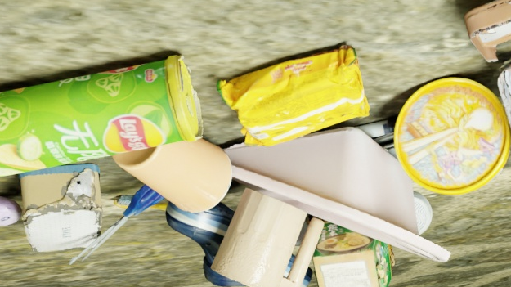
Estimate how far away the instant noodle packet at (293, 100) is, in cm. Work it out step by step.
Edges: (224, 101), (357, 60)
True span ≈ 12.9 cm
Span in pixels = √((357 − 224)² + (101 − 60)²) = 139 px
Focal length ≈ 750 px
Depth = focal length × true span ÷ span in pixels = 750 × 12.9 ÷ 139 = 69.6 cm
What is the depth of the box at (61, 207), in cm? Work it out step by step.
Edges: (61, 166), (61, 250)
True span ≈ 9.8 cm
Span in pixels = 250 − 166 = 84 px
Depth = focal length × true span ÷ span in pixels = 750 × 9.8 ÷ 84 = 87.5 cm
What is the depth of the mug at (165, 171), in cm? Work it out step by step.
Edges: (123, 169), (223, 151)
True span ≈ 10.2 cm
Span in pixels = √((223 − 123)² + (169 − 151)²) = 102 px
Depth = focal length × true span ÷ span in pixels = 750 × 10.2 ÷ 102 = 75.0 cm
